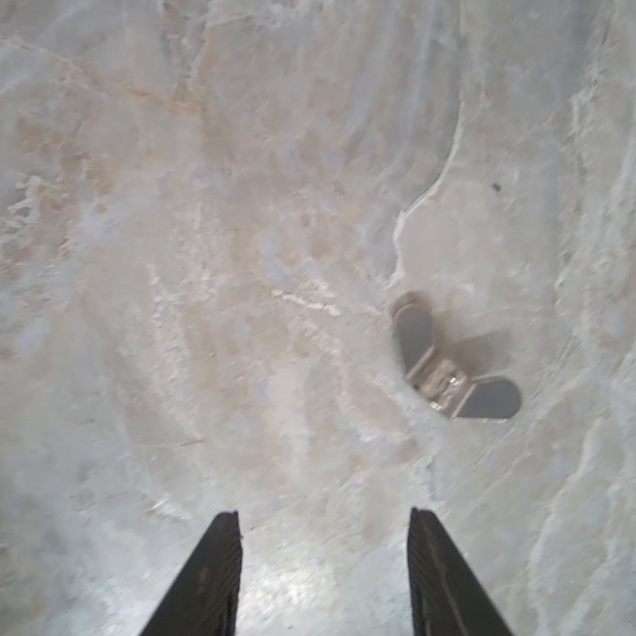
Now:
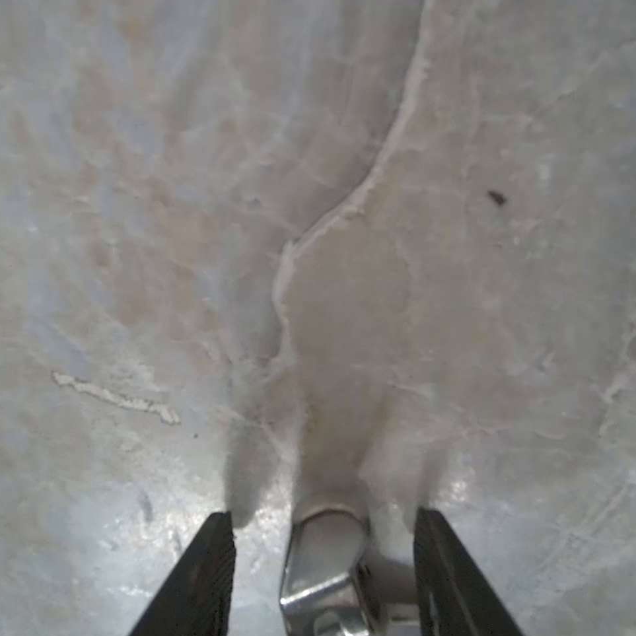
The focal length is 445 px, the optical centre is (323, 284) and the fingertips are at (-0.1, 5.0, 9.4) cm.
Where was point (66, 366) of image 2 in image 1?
[279, 284]
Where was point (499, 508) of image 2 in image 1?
[511, 356]
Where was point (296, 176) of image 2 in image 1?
[405, 179]
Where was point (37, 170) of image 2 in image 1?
[279, 178]
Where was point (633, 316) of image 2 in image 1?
[562, 243]
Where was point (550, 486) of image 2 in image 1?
[535, 340]
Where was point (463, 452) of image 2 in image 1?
[490, 322]
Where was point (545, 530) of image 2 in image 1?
[536, 368]
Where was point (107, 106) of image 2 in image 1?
[318, 147]
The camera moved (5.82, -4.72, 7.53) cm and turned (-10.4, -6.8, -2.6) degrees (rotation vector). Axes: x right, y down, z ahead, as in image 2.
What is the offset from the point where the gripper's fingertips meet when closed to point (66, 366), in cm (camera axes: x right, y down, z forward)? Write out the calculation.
Same point in image 1: (279, 284)
Lens distortion: small
With the camera's turn undone = (279, 284) rotated by (10.4, 6.8, 2.6) degrees = (334, 202)
Parallax in x = 334 - 66 = 268 px
Pixels from centre = 334 - 323 = 11 px
Depth = (focal length × move right - pixels from centre × move ahead) / parallax = (445 × 5.82 - 11 × 7.53) / 268 = (2589.9 - 82.83) / 268 = 2507.07 / 268 = 9.4 cm
Right of the camera = (x - centre x) × depth / focal length = (66 - 323) × 9.4 / 445 = -5.4 cm
Down from the camera = (y - centre y) × depth / focal length = (366 - 284) × 9.4 / 445 = 1.7 cm
From the fingertips = (right, down, depth) - fingertips = (-5.4, 1.7, 9.4) - (-0.1, 5.0, 9.4) = (-5.3, -3.3, 0.0) cm
Is that point where the fingertips would close? no
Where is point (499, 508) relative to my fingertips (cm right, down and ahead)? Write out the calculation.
Same point in image 1: (511, 356)
Lens distortion: small
With the camera's turn undone = (511, 356) rotated by (10.4, 6.8, 2.6) degrees = (572, 286)
Parallax in y = 286 - 508 = -222 px
Pixels from centre = 286 - 284 = 2 px
Depth = (focal length × move down - pixels from centre × move ahead) / parallax = (445 × (-4.72) - 2 × 7.53) / (-222) = (-2100.4 - 15.06) / (-222) = -2115.46 / (-222) = 9.5 cm
Right of the camera ≈ 3.8 cm
Down from the camera ≈ 4.5 cm
From the fingertips = (right, down, depth) - fingertips = (3.8, 4.5, 9.5) - (-0.1, 5.0, 9.4) = (3.9, -0.5, 0.1) cm
Is that point where the fingertips would close? maybe
